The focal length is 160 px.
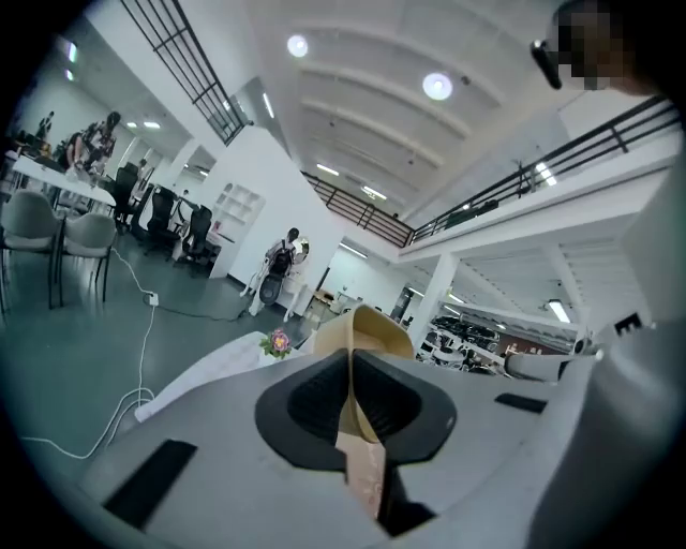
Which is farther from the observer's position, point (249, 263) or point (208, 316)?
point (249, 263)

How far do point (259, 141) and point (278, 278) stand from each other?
3577mm

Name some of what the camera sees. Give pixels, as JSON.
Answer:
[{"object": "tan wall", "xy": [364, 334]}]

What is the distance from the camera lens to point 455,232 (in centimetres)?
235.9

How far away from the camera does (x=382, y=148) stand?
17.115 feet

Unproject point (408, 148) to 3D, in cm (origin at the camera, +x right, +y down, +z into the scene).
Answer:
(216.1, -427.9, 455.7)

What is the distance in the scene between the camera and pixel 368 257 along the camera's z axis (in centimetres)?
580.5

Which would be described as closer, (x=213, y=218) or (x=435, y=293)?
(x=435, y=293)

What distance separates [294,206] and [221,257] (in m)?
1.809

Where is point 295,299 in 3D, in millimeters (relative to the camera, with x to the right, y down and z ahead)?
(-898, 478, 2780)

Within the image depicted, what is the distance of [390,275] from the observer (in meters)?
5.905

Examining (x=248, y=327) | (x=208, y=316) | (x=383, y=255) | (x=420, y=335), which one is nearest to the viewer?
(x=208, y=316)

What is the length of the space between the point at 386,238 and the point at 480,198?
2.899 m

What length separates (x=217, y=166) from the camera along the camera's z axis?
293.0 centimetres

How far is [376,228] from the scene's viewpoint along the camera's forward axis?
5.005 m

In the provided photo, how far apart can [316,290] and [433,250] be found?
2.529 meters

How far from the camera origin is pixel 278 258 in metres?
2.320

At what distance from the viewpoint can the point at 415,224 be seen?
24.677 feet
